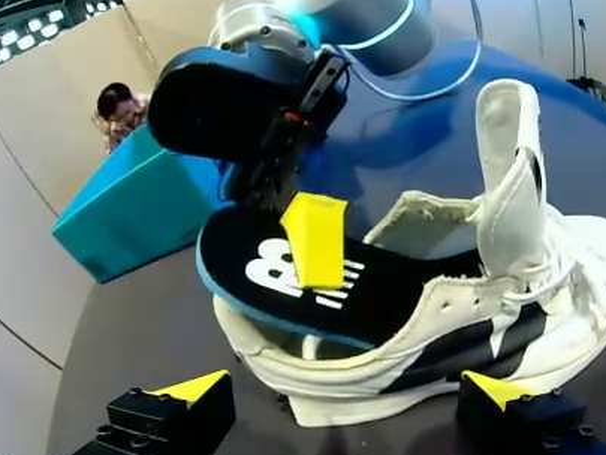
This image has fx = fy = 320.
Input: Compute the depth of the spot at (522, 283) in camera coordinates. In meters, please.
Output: 0.117 meters or so.
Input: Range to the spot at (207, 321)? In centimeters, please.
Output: 31.5 centimeters or so.
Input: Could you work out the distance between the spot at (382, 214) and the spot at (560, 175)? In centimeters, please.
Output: It comes to 21.2 centimeters.
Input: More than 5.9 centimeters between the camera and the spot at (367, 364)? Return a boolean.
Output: True
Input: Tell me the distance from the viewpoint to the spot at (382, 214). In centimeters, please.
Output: Roughly 32.4 centimeters from the viewpoint.
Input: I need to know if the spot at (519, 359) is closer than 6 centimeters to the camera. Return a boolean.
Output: False
